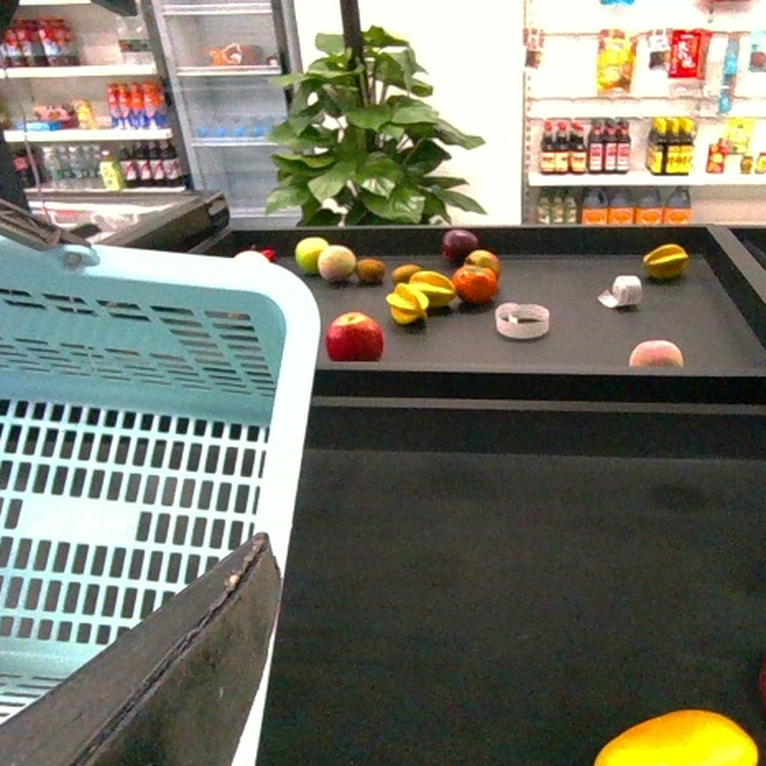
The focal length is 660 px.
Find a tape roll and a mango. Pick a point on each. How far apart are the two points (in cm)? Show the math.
Tape roll: pixel (523, 321), depth ≈ 114.8 cm
Mango: pixel (676, 753), depth ≈ 45.7 cm
Difference in the image plane ≈ 39.4 cm
Depth difference = 114.8 − 45.7 = 69.1 cm
Total distance = √(difference in the image plane² + depth difference²) = √(39.4² + 69.1²) = 79.5 cm
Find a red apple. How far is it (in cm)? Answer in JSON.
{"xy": [354, 337], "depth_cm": 102.7}
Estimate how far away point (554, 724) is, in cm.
53.1
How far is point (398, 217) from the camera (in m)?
2.167
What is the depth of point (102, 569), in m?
0.479
